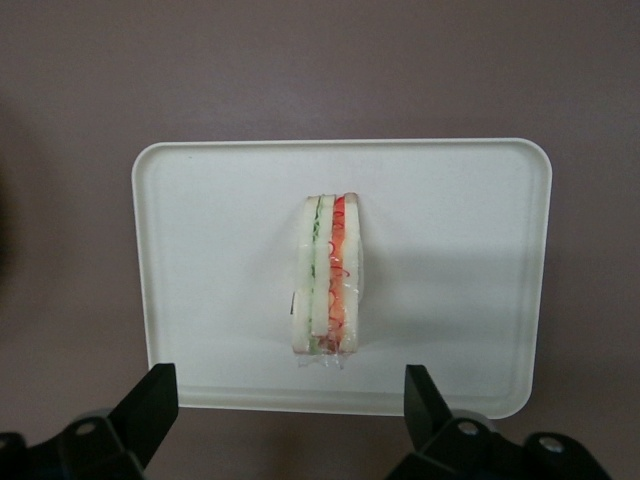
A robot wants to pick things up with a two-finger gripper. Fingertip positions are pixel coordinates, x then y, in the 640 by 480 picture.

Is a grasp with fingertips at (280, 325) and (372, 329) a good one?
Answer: Yes

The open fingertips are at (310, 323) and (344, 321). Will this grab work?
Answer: No

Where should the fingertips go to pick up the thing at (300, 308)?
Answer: [[286, 278], [367, 267]]

